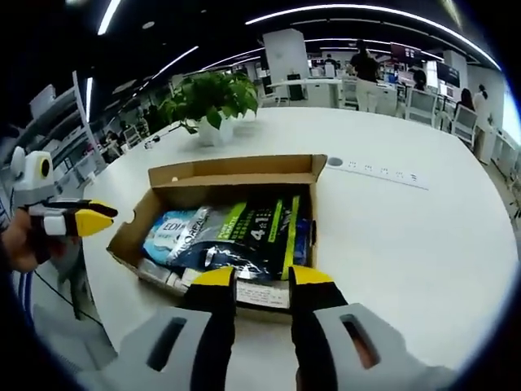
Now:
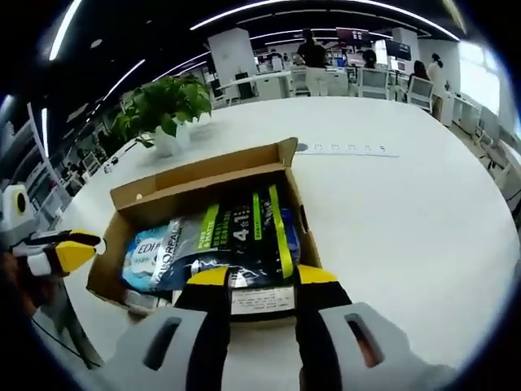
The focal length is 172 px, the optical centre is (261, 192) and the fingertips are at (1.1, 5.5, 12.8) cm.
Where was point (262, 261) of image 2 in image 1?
[268, 261]
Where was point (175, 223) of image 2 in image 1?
[203, 210]
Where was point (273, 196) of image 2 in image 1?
[294, 206]
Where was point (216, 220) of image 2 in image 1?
[240, 216]
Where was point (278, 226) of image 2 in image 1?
[291, 234]
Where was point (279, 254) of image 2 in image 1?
[284, 259]
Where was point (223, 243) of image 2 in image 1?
[240, 237]
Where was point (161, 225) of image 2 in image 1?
[191, 209]
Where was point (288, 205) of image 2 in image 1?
[307, 217]
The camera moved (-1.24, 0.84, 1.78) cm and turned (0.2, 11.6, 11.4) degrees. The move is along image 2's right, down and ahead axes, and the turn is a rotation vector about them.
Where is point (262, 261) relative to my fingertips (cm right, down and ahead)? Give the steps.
Match in image 1: (268, 261)
Lens distortion: small
Corrected for the turn = (268, 261) rotated by (-0.2, -11.6, -11.4) degrees = (247, 263)
Parallax in x = 247 − 262 = -15 px
Pixels from centre = 247 − 261 = -14 px
Depth = (focal length × move right − pixels from centre × move ahead) ÷ parallax = (172 × (-1.24) − (-14) × 1.78) ÷ (-15) = (-213.28 − (-24.92)) ÷ (-15) = -188.36 ÷ (-15) = 12.6 cm
Right of the camera ≈ 0.1 cm
Down from the camera ≈ 5.3 cm
From the fingertips = (right, down, depth) − fingertips = (0.1, 5.3, 12.6) − (1.1, 5.5, 12.8) = (-1.0, -0.2, -0.2) cm
Between the fingers? yes
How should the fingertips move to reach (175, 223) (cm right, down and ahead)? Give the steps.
Match in image 1: (203, 210)
Lens distortion: small
Corrected for the turn = (203, 210) rotated by (-0.2, -11.6, -11.4) degrees = (166, 228)
Parallax in x = 166 − 175 = -9 px, too small to triangulate
Depth by eye ≈ 21.5 cm
Right of the camera ≈ -11.9 cm
Down from the camera ≈ 4.3 cm
From the fingertips = (right, down, depth) − fingertips = (-11.9, 4.3, 21.5) − (1.1, 5.5, 12.8) = (-13.0, -1.2, 8.7) cm
Between the fingers? no
